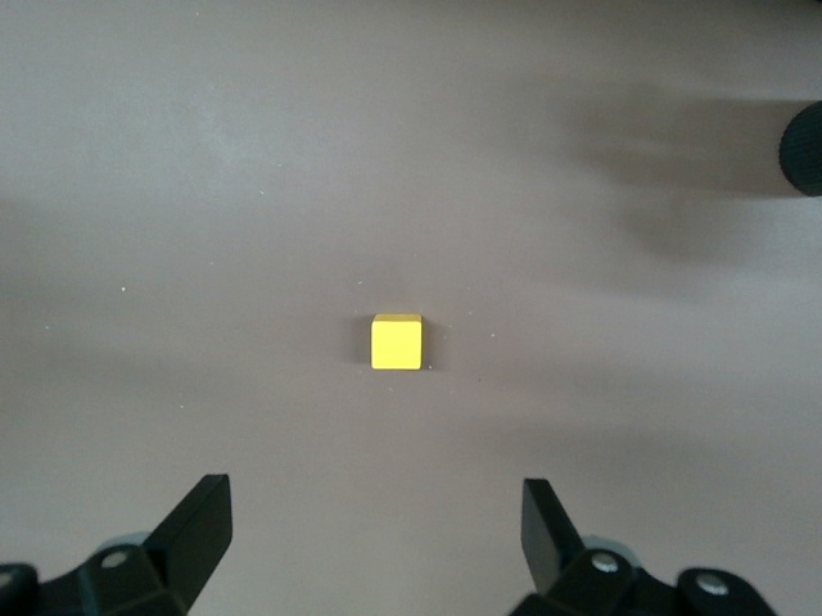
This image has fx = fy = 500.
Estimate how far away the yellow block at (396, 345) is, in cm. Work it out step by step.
Physical size: about 5.6 cm
Edges: (396, 315), (396, 368)
Apparent size = 368 - 315 = 53 px
Distance from the camera = focal length * physical size / apparent size = 500 * 5.6 / 53 = 52.8 cm
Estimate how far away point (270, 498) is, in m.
0.586
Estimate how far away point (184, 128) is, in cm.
52.4
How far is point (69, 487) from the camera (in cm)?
59.1
